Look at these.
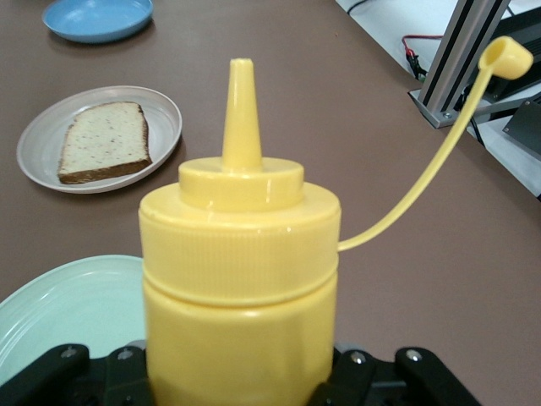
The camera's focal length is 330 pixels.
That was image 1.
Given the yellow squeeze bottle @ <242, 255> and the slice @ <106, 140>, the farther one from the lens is the slice.
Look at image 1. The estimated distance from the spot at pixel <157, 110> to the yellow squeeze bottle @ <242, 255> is 436 millimetres.
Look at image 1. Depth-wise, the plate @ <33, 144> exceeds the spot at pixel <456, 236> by 54 millimetres.
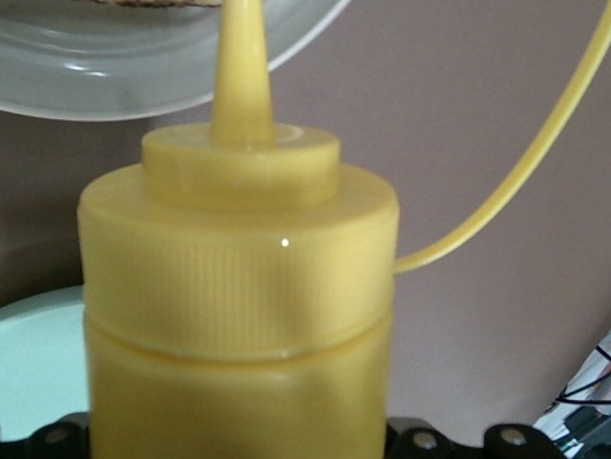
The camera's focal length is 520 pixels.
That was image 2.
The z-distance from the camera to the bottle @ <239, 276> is 74 millimetres.
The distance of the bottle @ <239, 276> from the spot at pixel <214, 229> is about 8 millimetres.
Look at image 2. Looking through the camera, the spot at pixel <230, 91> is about 86 millimetres away.
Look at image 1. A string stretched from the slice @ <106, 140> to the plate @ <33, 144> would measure 88 millimetres.
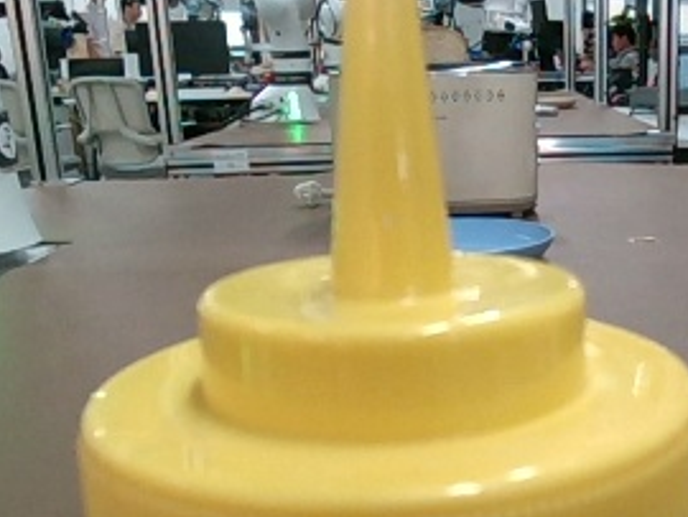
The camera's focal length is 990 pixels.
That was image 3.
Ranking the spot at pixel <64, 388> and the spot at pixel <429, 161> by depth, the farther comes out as the spot at pixel <64, 388>.
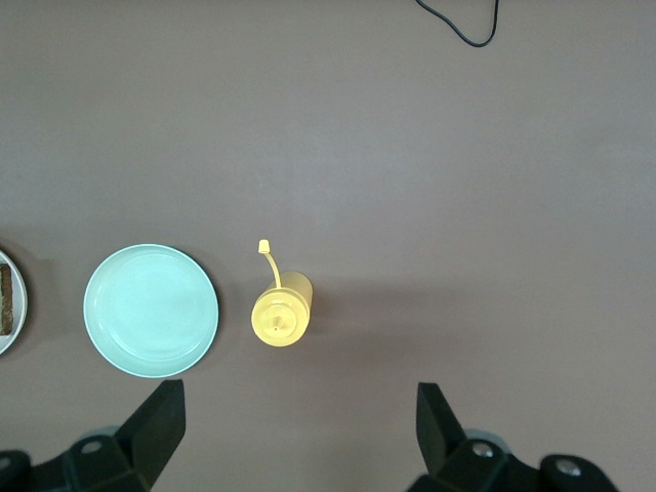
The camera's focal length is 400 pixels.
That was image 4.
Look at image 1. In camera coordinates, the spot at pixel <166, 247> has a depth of 78 millimetres.
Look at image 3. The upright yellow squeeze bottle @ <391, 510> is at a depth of 83 millimetres.
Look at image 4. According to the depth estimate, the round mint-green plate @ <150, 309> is 592 millimetres from the camera.
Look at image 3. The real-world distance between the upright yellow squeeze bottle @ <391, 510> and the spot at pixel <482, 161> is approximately 1124 millimetres.
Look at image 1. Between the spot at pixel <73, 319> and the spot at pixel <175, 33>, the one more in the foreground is the spot at pixel <73, 319>.
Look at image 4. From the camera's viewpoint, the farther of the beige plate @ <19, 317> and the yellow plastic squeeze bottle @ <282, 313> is the beige plate.
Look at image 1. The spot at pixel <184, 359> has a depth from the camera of 85 millimetres.
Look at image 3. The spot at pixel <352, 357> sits 89 millimetres from the camera.
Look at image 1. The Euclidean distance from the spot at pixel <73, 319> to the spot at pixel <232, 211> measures 282 millimetres.
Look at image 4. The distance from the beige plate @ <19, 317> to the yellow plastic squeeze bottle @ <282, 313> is 448 millimetres.
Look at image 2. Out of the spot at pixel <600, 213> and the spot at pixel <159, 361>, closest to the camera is the spot at pixel <159, 361>.
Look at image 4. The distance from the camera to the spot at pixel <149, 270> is 586 millimetres.
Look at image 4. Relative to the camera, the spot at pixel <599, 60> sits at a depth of 562 millimetres.
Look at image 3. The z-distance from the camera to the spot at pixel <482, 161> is 1186 millimetres.
